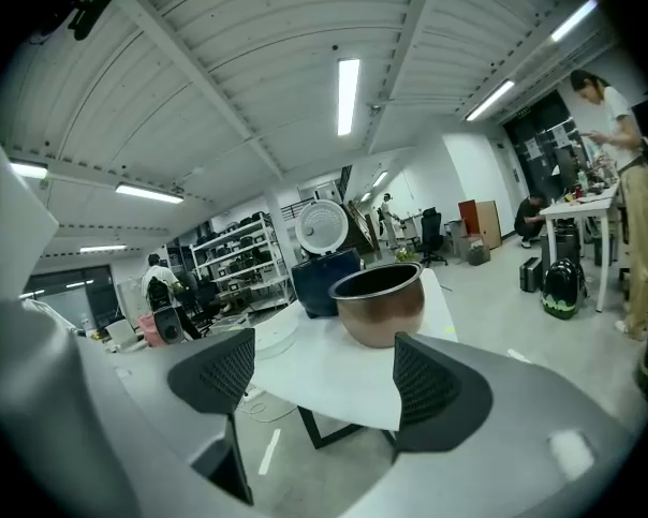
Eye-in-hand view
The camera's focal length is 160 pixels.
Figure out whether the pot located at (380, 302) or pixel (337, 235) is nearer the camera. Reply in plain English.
The nearer to the camera, of pixel (337, 235) and the pot located at (380, 302), is the pot located at (380, 302).
